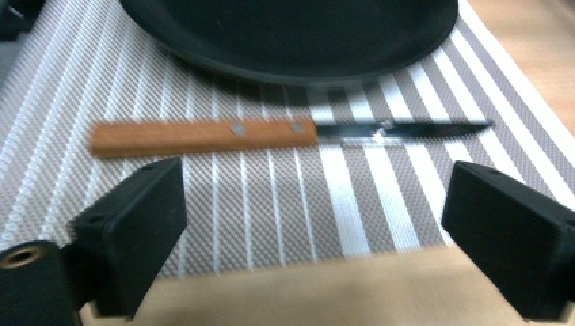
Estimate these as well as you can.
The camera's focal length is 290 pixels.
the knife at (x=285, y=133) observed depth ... 13.5 centimetres.
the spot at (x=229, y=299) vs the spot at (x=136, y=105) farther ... The spot at (x=136, y=105).
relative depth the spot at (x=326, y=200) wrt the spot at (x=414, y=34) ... -4.8 centimetres.
